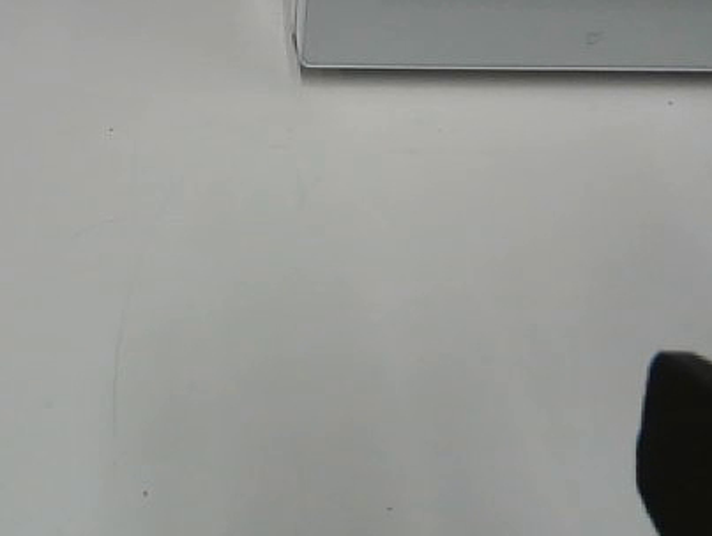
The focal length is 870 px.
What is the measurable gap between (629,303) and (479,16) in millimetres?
187

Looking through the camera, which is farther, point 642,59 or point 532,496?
point 642,59

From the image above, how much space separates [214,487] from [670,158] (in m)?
0.328

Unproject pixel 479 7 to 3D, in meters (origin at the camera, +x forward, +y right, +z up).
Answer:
(0.511, 0.072, 0.152)

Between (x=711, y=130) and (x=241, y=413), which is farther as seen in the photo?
(x=711, y=130)

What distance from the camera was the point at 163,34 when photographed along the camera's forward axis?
56.4 cm

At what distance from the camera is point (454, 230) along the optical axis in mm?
476

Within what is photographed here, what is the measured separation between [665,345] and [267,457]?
20.3 cm

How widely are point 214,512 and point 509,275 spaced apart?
0.635 ft

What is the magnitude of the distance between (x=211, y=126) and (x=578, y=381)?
9.89 inches

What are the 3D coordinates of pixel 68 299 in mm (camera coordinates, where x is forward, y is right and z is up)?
(427, -143, -16)

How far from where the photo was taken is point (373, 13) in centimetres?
50.5

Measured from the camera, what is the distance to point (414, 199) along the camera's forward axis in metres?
0.489

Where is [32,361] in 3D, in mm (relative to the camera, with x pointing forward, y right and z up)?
(404, -152, -44)

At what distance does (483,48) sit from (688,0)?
11.8cm

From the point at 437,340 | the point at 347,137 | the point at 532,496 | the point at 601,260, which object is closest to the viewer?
the point at 532,496

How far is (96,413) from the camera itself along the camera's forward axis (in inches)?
15.39

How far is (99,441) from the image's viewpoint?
15.07 inches

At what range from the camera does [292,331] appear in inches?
16.86

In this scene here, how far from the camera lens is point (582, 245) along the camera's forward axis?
479mm

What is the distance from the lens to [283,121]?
0.521 metres

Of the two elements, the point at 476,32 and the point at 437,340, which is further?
the point at 476,32

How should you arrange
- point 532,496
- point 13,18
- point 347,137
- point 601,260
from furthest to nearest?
point 13,18 > point 347,137 > point 601,260 > point 532,496
